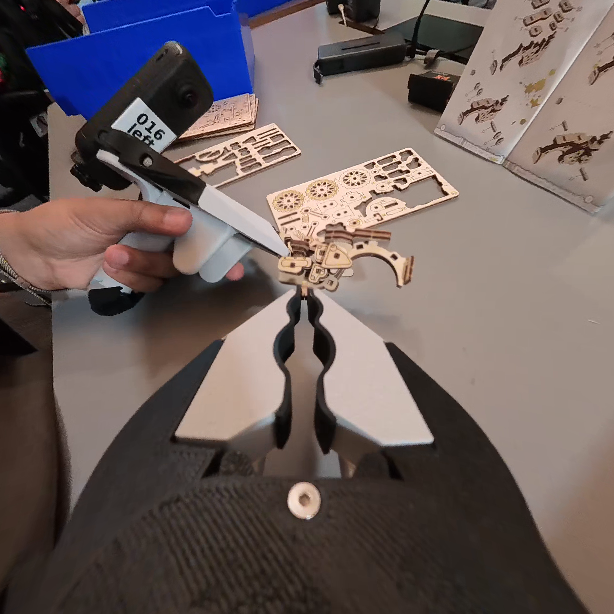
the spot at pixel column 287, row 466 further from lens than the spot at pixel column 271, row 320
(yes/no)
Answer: yes
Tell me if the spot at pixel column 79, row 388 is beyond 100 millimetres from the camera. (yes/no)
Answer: yes
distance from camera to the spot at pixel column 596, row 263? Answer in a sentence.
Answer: It's 198 millimetres away.
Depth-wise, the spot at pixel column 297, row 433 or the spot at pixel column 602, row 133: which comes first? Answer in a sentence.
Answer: That's the spot at pixel column 297, row 433.
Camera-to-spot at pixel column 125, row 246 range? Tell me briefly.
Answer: Around 188 millimetres.
